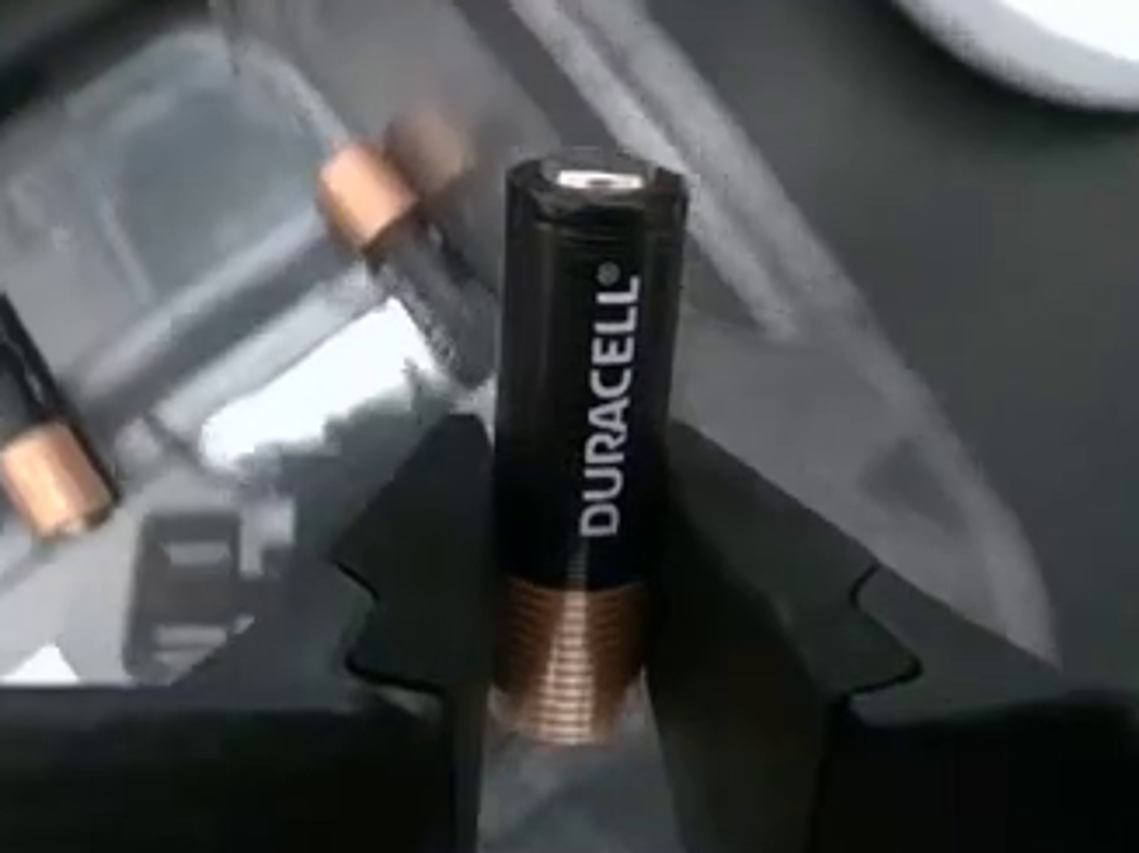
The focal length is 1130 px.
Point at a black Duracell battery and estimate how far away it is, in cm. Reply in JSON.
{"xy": [579, 395], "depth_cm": 8.8}
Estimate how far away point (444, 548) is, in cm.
7.6
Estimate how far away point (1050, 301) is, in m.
0.243
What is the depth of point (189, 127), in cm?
23.4
